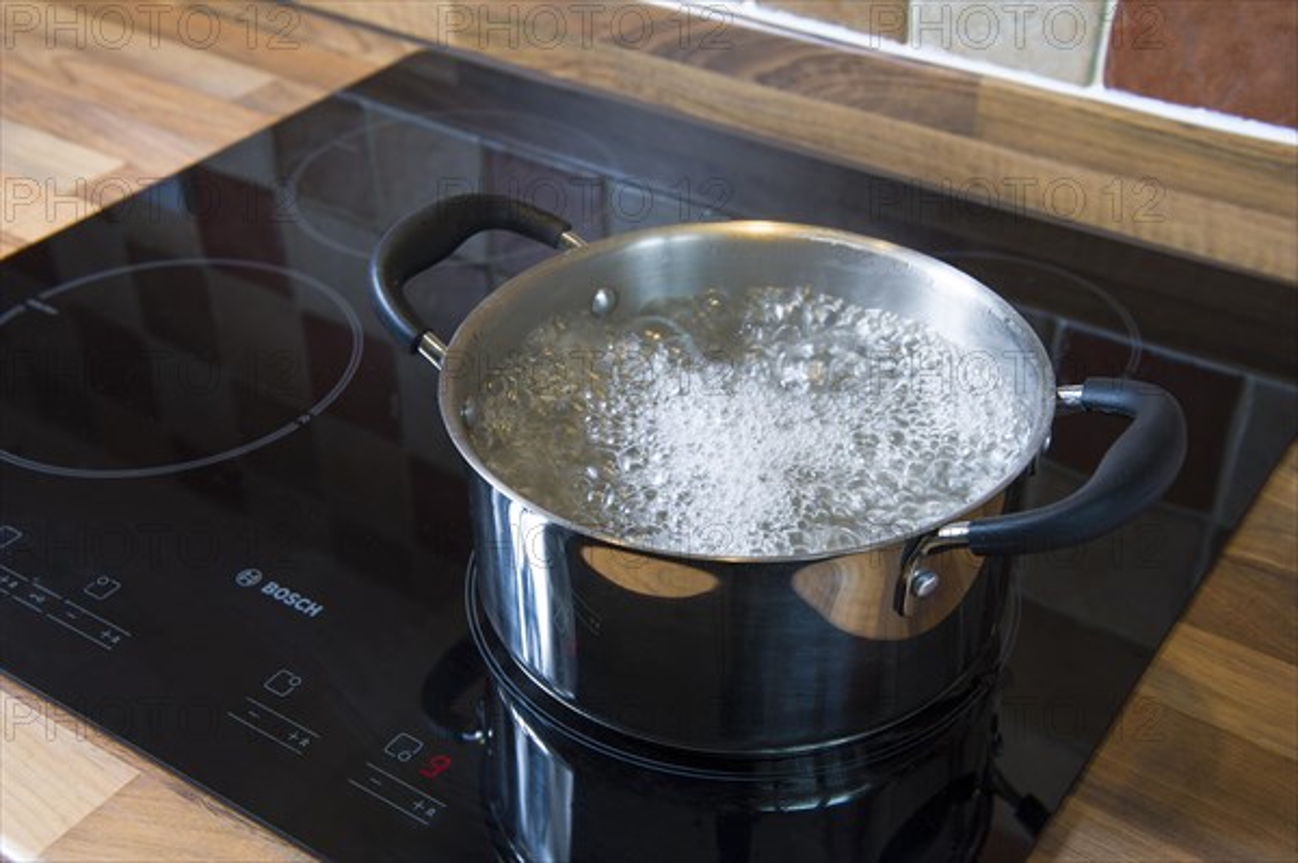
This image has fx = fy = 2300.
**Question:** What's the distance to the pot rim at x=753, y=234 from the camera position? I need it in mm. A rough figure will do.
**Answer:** 890 millimeters

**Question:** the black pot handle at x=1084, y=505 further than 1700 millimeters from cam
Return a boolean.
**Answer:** false

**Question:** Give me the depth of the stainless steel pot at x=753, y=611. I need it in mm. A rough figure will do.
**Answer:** 733 millimeters

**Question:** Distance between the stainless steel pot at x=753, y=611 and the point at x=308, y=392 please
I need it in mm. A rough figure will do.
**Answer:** 327 millimeters

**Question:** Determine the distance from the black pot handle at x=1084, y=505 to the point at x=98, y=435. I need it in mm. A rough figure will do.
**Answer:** 441 millimeters

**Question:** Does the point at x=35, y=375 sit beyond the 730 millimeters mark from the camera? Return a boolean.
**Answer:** true

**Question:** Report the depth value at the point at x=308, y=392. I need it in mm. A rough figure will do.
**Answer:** 996 millimeters

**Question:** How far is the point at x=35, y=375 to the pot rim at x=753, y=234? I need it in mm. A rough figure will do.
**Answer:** 334 millimeters

